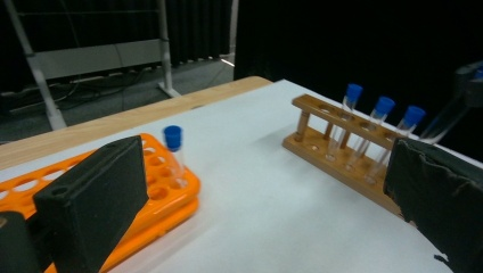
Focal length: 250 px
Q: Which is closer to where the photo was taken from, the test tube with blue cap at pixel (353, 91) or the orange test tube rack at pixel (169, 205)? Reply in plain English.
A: Of the test tube with blue cap at pixel (353, 91) and the orange test tube rack at pixel (169, 205), the lower depth value goes to the orange test tube rack.
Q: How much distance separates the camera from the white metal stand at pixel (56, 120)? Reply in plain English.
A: The white metal stand at pixel (56, 120) lies at roughly 1.429 m from the camera.
